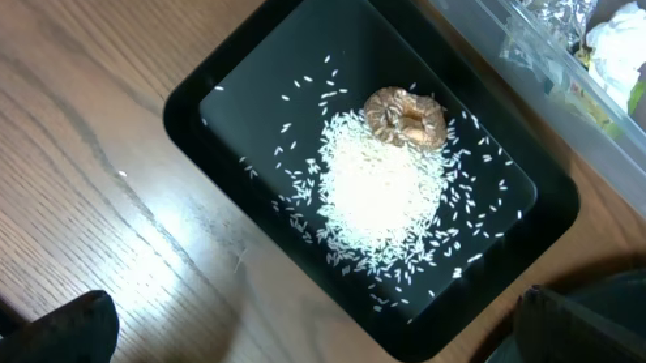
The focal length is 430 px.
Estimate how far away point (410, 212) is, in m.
0.341
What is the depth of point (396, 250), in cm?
34.5
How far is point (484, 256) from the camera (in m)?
0.348
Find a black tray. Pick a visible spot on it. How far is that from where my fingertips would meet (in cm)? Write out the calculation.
Where the fingertips would meet: at (313, 311), depth ≈ 9.5 cm
Black tray: at (338, 15), depth ≈ 32.5 cm
Forward = object depth - fingertip depth = 32.5 - 9.5 = 23.0 cm
Right of the fingertips ≈ 1.7 cm
Down from the fingertips ≈ -14.6 cm
Distance = sqrt(forward^2 + right^2 + down^2) = sqrt(23.0^2 + 1.7^2 + (-14.6)^2) = 27.3 cm
